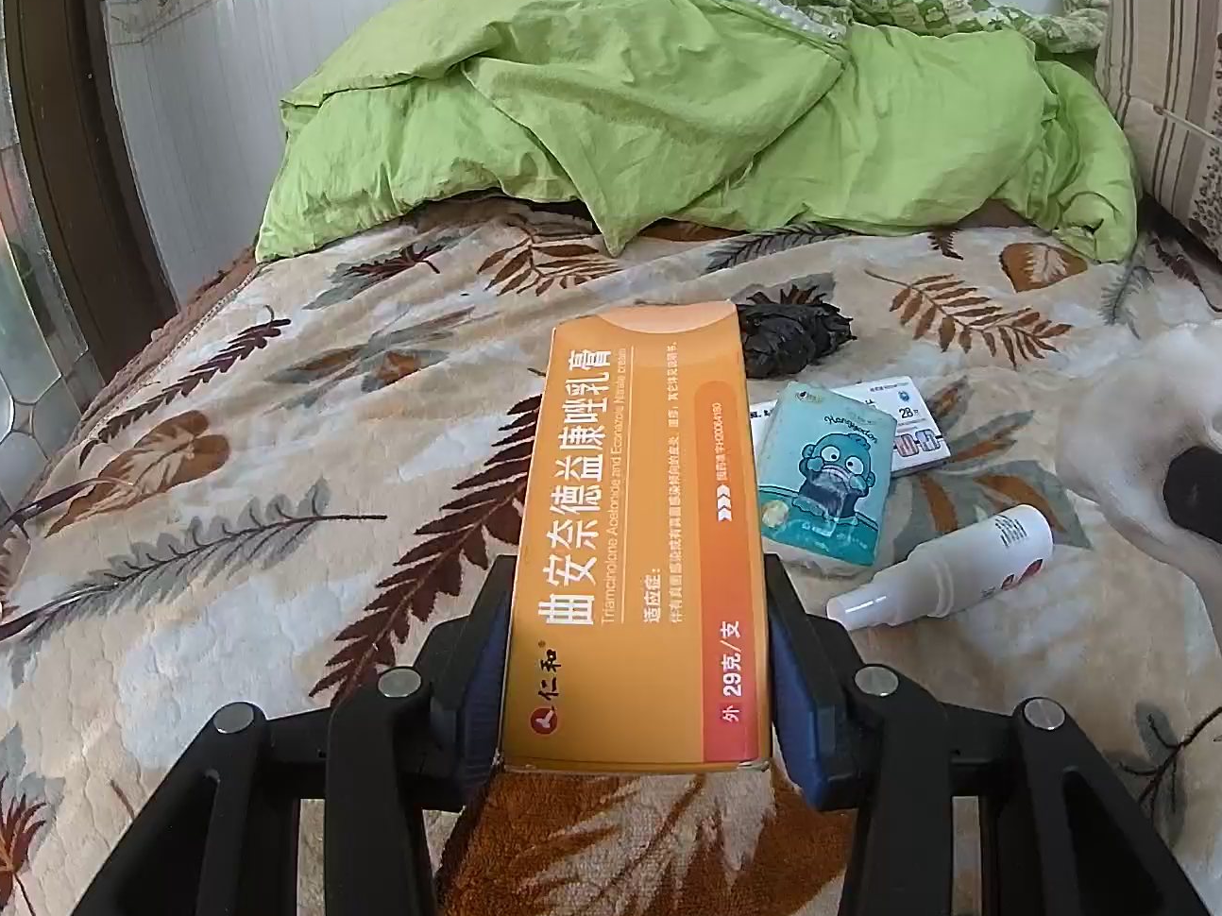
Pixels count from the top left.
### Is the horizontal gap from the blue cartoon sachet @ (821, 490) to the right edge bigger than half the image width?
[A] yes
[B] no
B

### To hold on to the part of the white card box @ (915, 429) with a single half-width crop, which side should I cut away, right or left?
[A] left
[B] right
A

